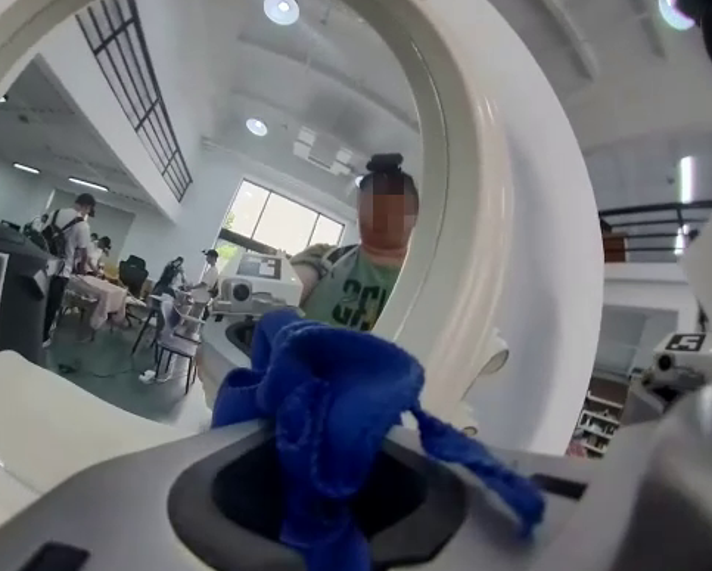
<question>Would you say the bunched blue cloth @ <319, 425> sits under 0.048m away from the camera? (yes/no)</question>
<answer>No</answer>
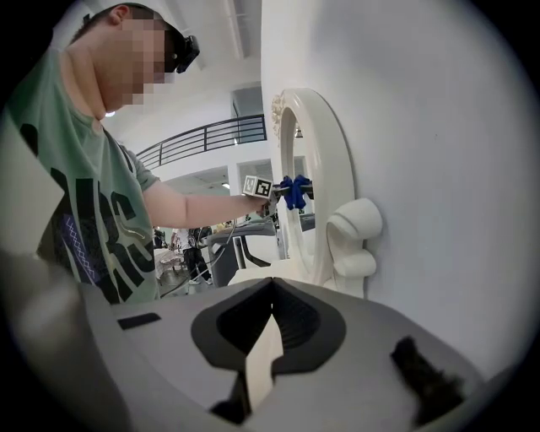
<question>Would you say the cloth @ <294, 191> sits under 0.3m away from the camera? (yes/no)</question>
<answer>No</answer>
